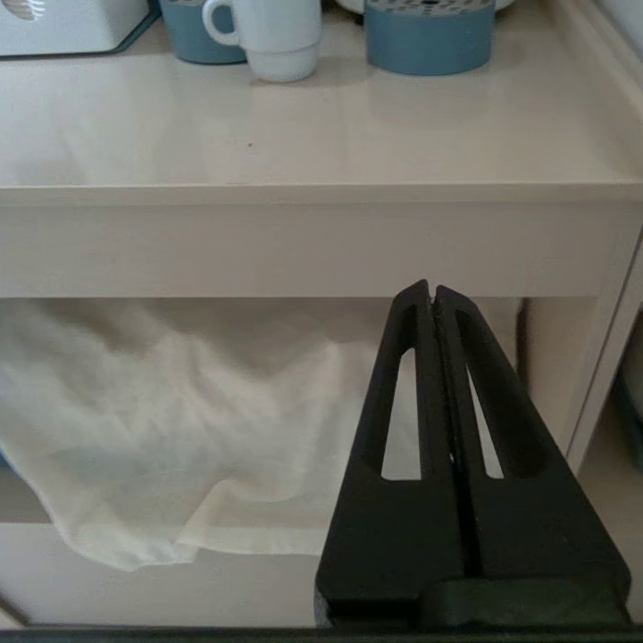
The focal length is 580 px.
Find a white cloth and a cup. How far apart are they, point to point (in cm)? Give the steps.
White cloth: pixel (169, 407), depth ≈ 69.5 cm
Cup: pixel (276, 32), depth ≈ 47.2 cm
Difference across the image ≈ 37.9 cm
Depth difference = 69.5 - 47.2 = 22.3 cm
Distance = √(difference across the image² + depth difference²) = √(37.9² + 22.3²) = 44.0 cm
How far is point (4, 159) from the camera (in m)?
0.413
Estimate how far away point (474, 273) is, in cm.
42.6
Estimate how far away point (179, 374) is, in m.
0.674
